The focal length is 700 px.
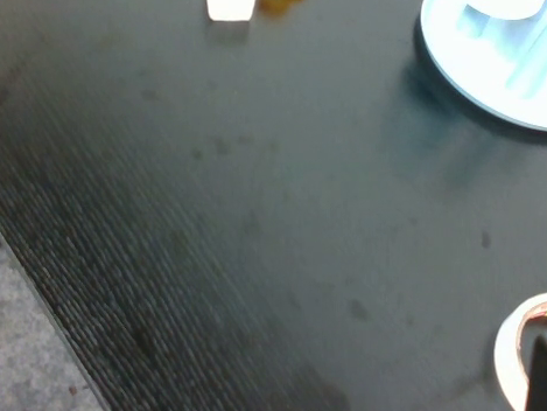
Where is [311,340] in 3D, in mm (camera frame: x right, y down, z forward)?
(24, 82, 432)

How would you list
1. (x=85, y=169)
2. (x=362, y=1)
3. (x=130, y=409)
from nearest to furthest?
(x=130, y=409), (x=85, y=169), (x=362, y=1)

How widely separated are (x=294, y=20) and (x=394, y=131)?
13.0cm

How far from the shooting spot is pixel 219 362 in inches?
16.33

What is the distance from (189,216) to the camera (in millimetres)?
463

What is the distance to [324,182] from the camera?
49.8cm

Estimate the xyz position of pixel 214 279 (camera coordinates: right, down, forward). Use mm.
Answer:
(-37, 46, 442)

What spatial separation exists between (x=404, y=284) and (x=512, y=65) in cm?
23.8

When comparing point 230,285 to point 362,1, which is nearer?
point 230,285

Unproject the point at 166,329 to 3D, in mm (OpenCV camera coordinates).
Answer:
(-63, 73, 420)

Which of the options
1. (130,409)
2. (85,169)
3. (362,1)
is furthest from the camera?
(362,1)

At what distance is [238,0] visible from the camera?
564 millimetres

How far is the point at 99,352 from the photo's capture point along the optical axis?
406mm

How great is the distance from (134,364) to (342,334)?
12.6 centimetres

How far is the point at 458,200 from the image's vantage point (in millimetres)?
511

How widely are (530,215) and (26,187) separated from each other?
1.152 ft

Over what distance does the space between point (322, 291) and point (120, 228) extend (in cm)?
13.4

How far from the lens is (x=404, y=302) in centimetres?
45.7

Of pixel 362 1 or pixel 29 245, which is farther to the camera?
pixel 362 1

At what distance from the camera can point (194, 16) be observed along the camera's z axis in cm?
56.0

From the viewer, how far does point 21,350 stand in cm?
107.0

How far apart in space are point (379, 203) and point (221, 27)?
0.194m

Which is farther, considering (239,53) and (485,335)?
(239,53)
